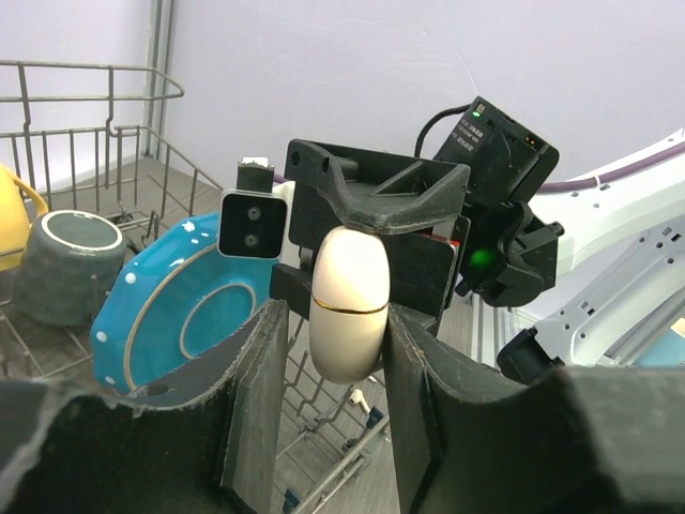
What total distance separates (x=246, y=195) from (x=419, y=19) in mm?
533

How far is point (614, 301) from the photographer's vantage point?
439mm

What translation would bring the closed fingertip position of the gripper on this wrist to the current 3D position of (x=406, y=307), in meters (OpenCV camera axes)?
(0.035, 0.006, 0.061)

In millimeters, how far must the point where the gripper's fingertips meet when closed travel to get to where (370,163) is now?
96

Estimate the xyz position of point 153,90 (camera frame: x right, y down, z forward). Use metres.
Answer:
(-0.365, -0.324, 0.799)

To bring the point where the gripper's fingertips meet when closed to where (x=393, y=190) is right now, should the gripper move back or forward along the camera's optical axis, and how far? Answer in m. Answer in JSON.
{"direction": "forward", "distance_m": 0.033}

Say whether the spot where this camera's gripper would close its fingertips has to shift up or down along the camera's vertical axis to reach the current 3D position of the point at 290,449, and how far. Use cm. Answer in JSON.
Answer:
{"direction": "down", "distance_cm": 18.3}

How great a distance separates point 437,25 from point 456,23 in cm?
2.9

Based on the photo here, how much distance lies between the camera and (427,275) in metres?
0.20

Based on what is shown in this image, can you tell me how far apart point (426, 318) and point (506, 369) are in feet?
1.17

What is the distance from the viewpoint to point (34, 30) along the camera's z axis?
553 mm

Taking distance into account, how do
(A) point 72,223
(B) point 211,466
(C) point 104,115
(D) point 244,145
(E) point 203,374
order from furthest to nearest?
(D) point 244,145
(C) point 104,115
(A) point 72,223
(E) point 203,374
(B) point 211,466

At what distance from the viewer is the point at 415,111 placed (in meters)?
0.70

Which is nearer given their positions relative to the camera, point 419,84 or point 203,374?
point 203,374

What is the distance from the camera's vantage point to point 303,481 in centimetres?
41.8

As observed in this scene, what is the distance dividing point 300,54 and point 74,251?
51.0cm

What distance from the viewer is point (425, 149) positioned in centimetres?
71.6

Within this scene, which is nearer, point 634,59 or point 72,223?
point 72,223

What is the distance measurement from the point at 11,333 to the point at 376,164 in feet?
1.37

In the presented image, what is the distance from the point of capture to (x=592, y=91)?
61.8 centimetres

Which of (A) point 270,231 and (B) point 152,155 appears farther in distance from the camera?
(B) point 152,155

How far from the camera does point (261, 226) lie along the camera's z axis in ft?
0.89

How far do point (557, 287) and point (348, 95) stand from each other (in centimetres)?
51.1

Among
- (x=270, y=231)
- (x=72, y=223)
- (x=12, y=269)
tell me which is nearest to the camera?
(x=270, y=231)

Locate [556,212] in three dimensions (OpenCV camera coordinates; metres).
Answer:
(0.166, -0.036, 0.326)

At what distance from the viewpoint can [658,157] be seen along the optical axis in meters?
0.34

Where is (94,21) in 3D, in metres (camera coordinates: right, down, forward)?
(-0.377, -0.360, 0.630)
